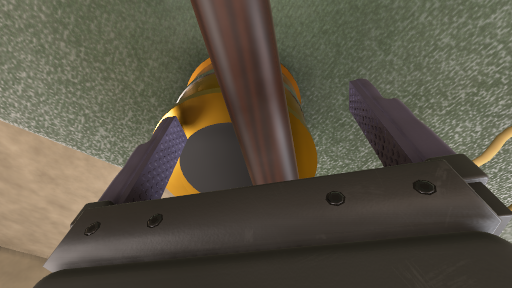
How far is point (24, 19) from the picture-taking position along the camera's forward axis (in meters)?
0.225

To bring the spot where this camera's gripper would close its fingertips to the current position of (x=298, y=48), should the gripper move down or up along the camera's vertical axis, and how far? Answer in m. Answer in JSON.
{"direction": "up", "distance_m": 0.076}

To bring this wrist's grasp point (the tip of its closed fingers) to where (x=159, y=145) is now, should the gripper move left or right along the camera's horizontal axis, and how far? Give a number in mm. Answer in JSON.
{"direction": "left", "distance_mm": 57}

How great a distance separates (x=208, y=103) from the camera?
15.6cm

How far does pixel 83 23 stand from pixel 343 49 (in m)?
0.258

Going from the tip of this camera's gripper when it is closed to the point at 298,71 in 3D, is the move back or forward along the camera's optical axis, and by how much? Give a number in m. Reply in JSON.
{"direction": "forward", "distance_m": 0.096}

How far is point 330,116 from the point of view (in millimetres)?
280

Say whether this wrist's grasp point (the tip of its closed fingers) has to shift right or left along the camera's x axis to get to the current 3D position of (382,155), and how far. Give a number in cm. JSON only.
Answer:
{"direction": "right", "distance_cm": 5.4}

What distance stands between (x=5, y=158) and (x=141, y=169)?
1.841m

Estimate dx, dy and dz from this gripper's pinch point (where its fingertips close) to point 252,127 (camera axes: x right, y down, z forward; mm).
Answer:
(-5, 12, -25)

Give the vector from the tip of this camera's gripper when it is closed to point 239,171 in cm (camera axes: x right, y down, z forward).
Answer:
(-1.7, 4.4, 4.2)

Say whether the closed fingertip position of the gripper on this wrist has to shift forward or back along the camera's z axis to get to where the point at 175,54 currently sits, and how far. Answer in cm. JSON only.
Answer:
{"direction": "forward", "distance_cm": 8.9}

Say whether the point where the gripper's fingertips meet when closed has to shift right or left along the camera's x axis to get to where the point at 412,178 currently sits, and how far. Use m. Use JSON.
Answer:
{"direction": "right", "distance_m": 0.036}

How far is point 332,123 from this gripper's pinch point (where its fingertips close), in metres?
0.163

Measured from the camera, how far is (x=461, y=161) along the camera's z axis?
0.072m

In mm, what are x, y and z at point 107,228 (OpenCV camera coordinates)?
(-44, 25, 68)

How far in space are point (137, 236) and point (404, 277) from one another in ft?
0.207

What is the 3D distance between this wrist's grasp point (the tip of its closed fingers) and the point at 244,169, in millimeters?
60

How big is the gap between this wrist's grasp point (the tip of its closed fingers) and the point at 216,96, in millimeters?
31

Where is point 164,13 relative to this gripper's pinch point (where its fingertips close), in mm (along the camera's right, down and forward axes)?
(-90, -103, 67)
